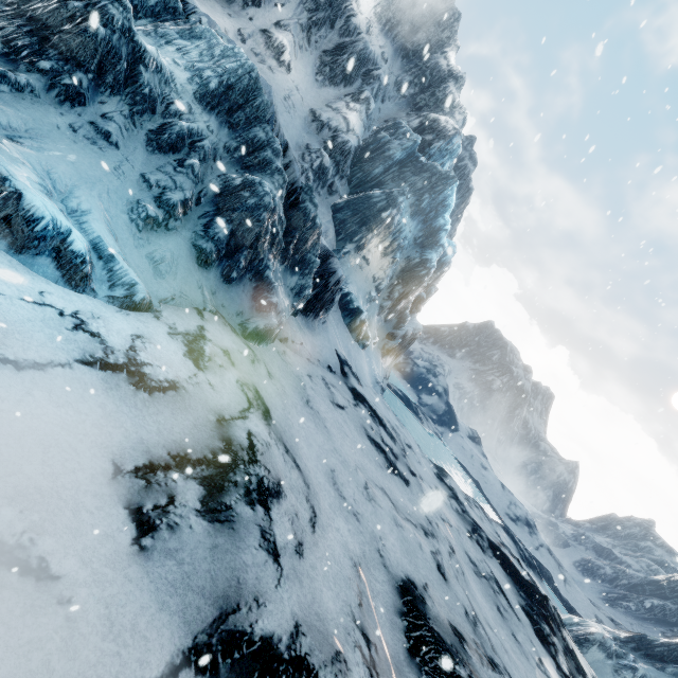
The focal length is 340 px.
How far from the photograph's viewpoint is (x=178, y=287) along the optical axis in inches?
295

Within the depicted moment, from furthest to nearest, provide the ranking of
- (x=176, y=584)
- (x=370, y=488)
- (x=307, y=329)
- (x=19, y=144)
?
(x=307, y=329)
(x=370, y=488)
(x=19, y=144)
(x=176, y=584)

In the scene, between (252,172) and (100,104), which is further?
(252,172)

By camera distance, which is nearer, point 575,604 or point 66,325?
point 66,325

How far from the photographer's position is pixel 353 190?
2430 centimetres

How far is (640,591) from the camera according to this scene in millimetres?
53062

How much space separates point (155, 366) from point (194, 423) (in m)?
1.11

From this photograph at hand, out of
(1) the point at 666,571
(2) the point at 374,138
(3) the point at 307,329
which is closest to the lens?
(3) the point at 307,329

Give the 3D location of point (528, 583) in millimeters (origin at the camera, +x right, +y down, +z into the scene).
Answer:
(8650, 11170, 15508)

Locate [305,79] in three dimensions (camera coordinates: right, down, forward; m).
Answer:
(-2.13, -16.50, 21.59)

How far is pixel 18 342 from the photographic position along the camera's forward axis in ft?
13.1

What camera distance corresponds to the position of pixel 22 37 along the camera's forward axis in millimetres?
6109

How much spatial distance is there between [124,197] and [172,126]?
2.51 metres

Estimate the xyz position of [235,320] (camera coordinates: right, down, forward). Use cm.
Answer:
(-281, -50, 921)

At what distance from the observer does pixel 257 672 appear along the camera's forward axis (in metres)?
3.55

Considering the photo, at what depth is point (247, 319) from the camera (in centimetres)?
951

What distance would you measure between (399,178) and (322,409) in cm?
2056

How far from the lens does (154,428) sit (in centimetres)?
473

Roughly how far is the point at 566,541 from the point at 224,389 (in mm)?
82524

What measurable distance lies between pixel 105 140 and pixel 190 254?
8.77 ft

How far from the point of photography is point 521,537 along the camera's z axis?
1598 inches

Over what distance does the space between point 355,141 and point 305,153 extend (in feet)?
18.8

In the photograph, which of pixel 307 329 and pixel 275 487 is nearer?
pixel 275 487
